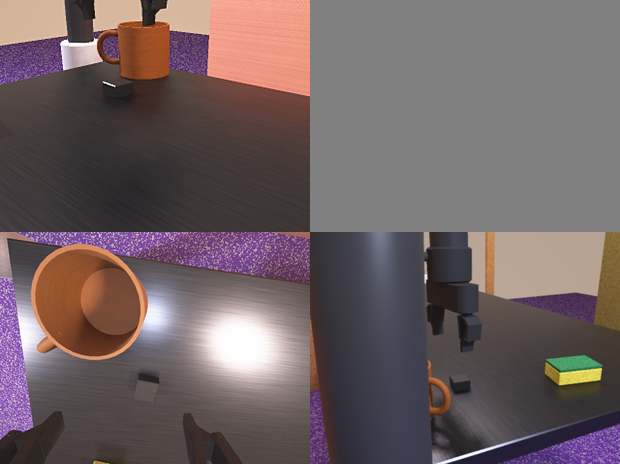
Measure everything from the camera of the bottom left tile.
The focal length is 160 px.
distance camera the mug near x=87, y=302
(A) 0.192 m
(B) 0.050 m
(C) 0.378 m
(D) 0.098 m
A
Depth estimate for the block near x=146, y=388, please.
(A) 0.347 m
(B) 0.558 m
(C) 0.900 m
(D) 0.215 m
D
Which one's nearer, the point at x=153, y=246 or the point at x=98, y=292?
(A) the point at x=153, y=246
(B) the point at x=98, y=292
B
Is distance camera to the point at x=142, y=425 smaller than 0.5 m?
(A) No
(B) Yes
B
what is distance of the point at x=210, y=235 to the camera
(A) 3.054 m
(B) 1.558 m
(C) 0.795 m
C
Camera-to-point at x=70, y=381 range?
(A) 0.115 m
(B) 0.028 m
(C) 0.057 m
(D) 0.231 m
D
